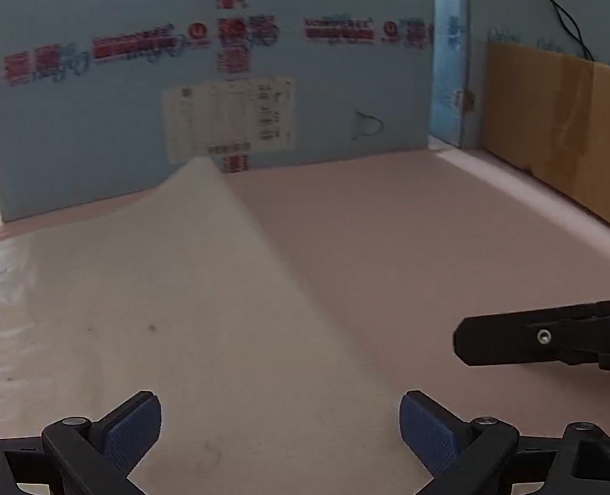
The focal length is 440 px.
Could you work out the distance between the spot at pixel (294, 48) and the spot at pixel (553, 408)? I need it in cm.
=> The real-world distance between the spot at pixel (294, 48) and the spot at pixel (553, 408) is approximately 37.7 cm.
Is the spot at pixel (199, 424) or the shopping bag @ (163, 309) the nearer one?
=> Looking at the spot at pixel (199, 424) and the shopping bag @ (163, 309), what sits nearer the lens is the spot at pixel (199, 424).
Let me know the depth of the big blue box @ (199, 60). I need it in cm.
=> Measured from the camera, the big blue box @ (199, 60) is 37.7 cm away.
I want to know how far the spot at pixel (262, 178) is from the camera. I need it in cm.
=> The distance from the camera to the spot at pixel (262, 178) comes out to 42.0 cm.
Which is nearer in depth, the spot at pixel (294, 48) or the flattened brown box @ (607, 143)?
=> Between the spot at pixel (294, 48) and the flattened brown box @ (607, 143), the lens is nearest to the flattened brown box @ (607, 143).
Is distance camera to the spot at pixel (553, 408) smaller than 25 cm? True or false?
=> True
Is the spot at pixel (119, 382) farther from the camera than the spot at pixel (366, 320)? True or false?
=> False
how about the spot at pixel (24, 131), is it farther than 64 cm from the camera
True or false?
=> False
